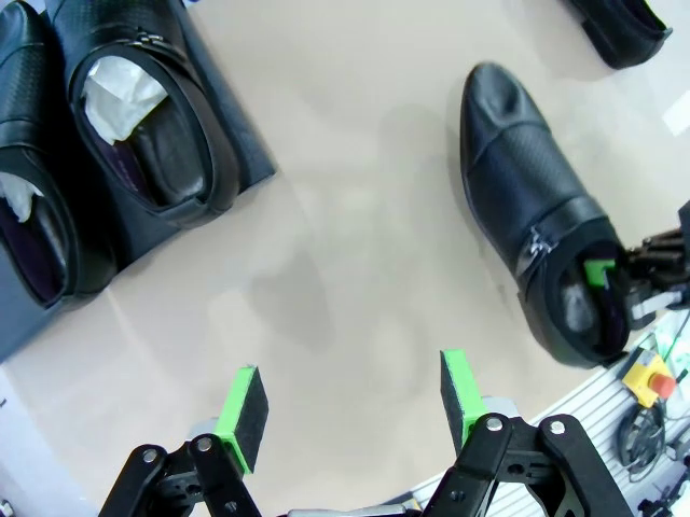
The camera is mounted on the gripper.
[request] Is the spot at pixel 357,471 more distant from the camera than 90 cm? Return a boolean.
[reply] false
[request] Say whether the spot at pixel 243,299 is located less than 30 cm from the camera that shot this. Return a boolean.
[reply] false
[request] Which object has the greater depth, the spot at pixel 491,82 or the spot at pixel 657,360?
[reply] the spot at pixel 657,360
